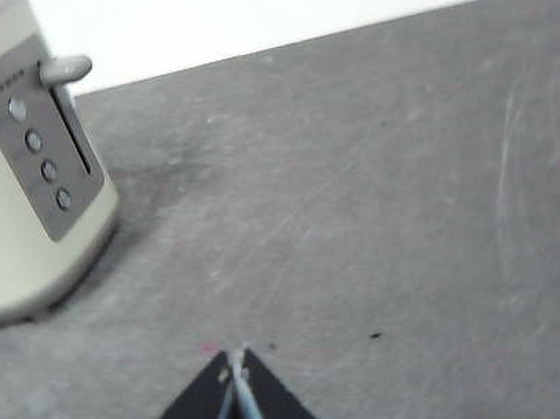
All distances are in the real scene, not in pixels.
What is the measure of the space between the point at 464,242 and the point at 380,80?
27.3 cm

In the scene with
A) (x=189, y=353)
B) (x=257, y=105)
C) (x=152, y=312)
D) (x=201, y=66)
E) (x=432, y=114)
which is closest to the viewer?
(x=189, y=353)

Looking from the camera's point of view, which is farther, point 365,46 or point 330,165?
point 365,46

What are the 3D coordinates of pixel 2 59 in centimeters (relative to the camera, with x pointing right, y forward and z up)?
(-16.1, 35.6, 8.7)

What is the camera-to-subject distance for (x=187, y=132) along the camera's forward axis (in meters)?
0.612

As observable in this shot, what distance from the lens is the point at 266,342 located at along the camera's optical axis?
12.61 inches

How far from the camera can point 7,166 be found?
0.352 m

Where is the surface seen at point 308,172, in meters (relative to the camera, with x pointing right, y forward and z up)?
(0.022, 0.472, 0.028)

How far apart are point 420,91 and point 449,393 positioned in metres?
0.330

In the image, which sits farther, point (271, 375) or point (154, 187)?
point (154, 187)

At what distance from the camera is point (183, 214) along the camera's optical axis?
1.531ft

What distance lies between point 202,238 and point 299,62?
0.331m

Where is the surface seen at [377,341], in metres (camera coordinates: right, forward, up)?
(0.047, 0.301, -0.064)

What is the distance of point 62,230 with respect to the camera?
1.276 ft

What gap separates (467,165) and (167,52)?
484mm

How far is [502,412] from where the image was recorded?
9.85 inches

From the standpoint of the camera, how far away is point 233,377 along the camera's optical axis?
4.40 inches

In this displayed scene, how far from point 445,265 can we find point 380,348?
6.6 centimetres

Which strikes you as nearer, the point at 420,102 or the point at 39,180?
the point at 39,180

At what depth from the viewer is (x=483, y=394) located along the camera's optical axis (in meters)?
0.260

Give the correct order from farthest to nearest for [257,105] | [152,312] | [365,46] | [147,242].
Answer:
[365,46]
[257,105]
[147,242]
[152,312]

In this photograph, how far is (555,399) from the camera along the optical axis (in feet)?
0.820

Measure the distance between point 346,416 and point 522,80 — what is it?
0.342 m
